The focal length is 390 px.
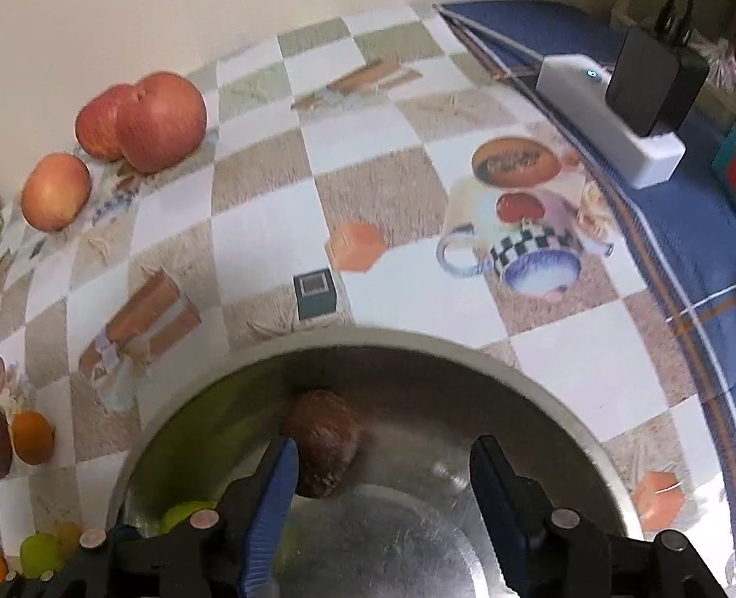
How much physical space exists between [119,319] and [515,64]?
0.350 metres

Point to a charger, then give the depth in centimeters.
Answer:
[611,104], 19.0 centimeters

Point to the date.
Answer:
(320,448)

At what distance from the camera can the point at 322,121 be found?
251mm

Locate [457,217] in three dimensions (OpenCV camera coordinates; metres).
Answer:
(0.046, -0.043, 0.197)

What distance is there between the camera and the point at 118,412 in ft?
0.618

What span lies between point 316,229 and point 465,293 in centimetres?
8.5

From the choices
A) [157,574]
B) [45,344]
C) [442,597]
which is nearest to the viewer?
[157,574]

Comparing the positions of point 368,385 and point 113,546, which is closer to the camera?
point 113,546

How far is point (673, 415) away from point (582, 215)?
11.5 centimetres

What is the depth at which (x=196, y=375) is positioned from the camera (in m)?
0.189

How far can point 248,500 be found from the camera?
80 millimetres

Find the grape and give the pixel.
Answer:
[185, 512]

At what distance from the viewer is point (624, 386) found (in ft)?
0.494

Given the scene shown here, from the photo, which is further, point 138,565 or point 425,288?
point 425,288

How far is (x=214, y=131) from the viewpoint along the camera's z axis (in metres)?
0.283

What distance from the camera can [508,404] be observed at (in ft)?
0.442

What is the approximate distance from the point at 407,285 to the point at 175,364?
13.1cm

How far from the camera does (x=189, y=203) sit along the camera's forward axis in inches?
9.33

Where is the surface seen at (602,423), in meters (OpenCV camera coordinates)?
(0.106, 0.053, 0.146)
